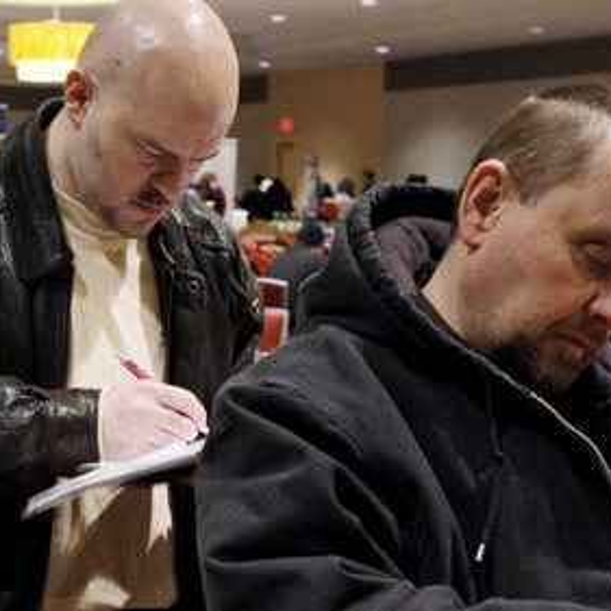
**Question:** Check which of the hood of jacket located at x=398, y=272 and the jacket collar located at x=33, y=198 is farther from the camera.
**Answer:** The jacket collar

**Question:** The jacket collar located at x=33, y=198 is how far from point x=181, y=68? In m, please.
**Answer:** 0.248 m

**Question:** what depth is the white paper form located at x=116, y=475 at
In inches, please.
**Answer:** 66.2 in

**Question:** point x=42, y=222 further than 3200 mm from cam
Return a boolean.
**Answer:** False

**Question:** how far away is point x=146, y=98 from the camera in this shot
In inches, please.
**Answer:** 73.5 in

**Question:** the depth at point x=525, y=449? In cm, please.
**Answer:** 153.2 cm

